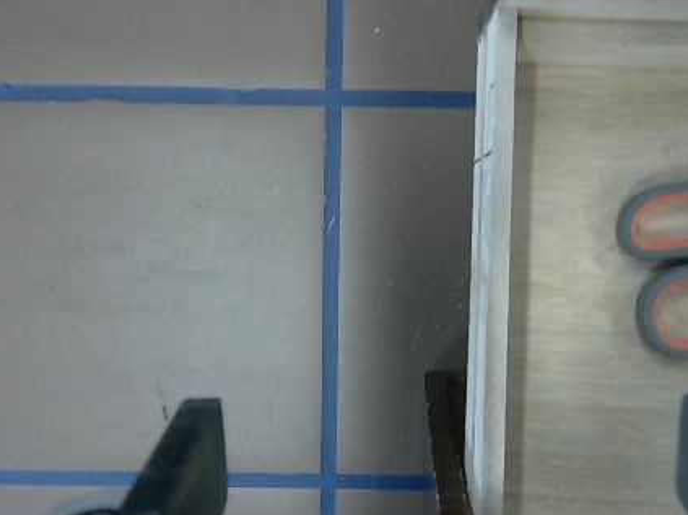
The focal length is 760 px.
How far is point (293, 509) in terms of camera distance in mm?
489

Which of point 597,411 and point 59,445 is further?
point 59,445

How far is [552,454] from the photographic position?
33.7 centimetres

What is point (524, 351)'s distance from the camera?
1.102 feet

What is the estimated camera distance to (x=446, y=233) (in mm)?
448

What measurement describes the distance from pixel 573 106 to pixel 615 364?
0.384 feet

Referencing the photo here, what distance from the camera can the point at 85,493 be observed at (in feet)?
1.621

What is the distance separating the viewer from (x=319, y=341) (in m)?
0.466

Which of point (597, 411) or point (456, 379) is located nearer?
point (597, 411)

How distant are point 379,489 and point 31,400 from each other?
221mm

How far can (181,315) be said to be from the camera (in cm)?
46.8

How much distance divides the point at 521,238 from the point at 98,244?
0.847 feet

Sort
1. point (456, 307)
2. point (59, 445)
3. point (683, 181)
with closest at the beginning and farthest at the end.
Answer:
point (683, 181) < point (456, 307) < point (59, 445)

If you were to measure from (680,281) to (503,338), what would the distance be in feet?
0.307

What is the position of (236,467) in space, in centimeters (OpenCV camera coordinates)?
(-6.6, 13.0, 48.6)

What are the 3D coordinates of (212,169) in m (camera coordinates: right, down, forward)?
(-0.077, -0.052, 0.449)

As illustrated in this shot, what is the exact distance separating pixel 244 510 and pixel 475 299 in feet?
0.837

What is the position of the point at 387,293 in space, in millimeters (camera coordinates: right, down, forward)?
(26, 21, 457)

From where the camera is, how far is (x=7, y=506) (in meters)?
0.501

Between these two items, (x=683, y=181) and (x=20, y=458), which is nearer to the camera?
(x=683, y=181)

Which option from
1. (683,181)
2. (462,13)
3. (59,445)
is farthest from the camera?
(59,445)

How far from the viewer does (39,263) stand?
0.468 m

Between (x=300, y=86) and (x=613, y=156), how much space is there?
187 mm
